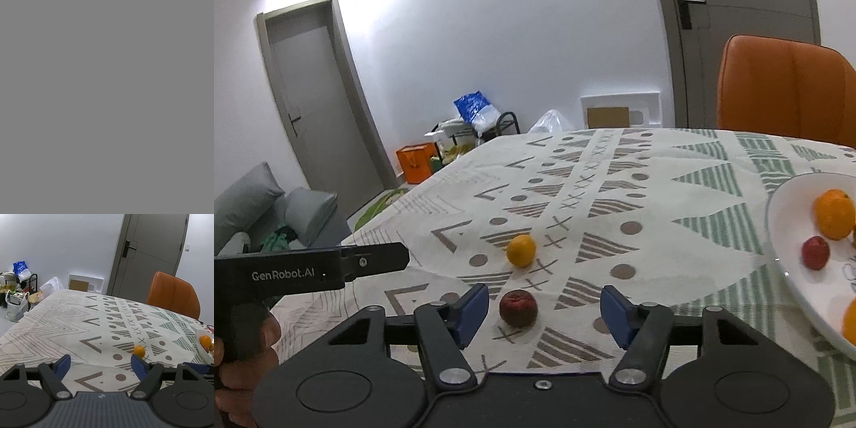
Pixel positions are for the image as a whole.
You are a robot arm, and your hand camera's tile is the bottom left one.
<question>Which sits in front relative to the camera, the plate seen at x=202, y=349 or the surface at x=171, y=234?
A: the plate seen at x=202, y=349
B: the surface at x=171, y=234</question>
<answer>A</answer>
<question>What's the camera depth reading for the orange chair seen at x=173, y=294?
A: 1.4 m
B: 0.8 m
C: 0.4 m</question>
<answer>B</answer>
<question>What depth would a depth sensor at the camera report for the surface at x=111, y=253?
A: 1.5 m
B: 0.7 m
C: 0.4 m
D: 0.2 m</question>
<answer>A</answer>
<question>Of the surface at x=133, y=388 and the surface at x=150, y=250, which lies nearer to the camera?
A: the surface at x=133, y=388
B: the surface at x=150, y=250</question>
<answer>A</answer>
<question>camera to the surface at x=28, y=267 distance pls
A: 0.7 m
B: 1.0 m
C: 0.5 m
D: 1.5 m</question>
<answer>D</answer>
